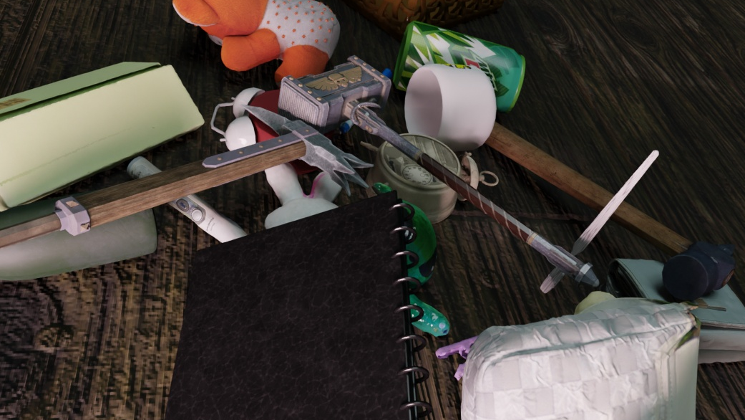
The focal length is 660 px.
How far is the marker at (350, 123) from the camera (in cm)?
74.8
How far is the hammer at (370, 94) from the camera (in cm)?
57.7
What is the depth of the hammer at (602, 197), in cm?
68.3
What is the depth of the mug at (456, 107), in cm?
71.8
